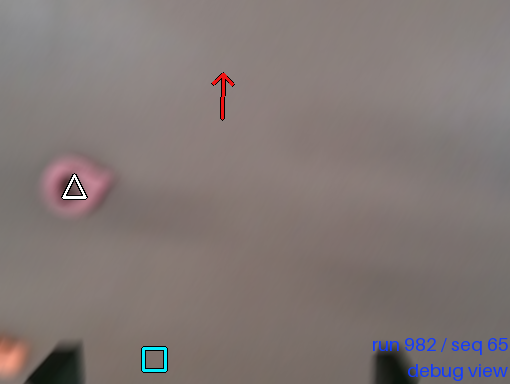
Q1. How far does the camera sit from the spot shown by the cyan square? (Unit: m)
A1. 0.328

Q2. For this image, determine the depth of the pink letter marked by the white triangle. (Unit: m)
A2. 0.305

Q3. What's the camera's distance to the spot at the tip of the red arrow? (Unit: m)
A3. 0.287

